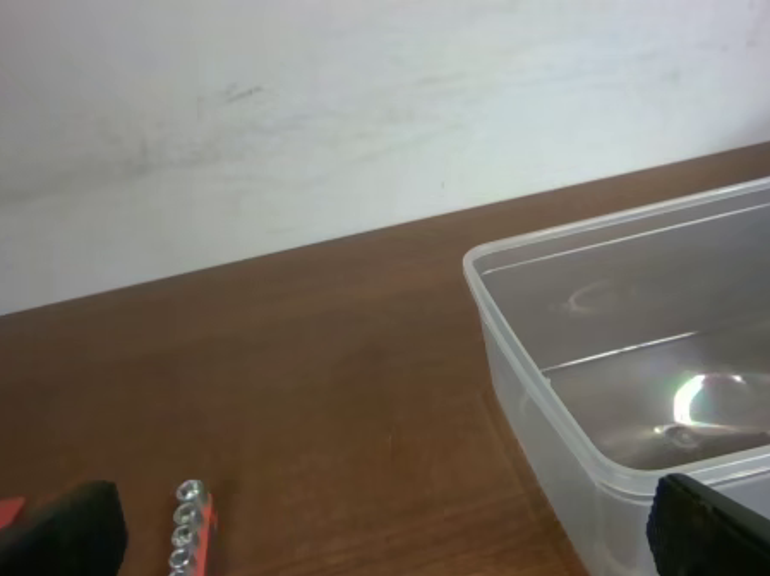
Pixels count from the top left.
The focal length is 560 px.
Horizontally, the gripper falls on this side of the container at x=733, y=371 in the photo: left
Looking at the metal strip at x=186, y=552, you'd find the gripper off to the right in this shot.
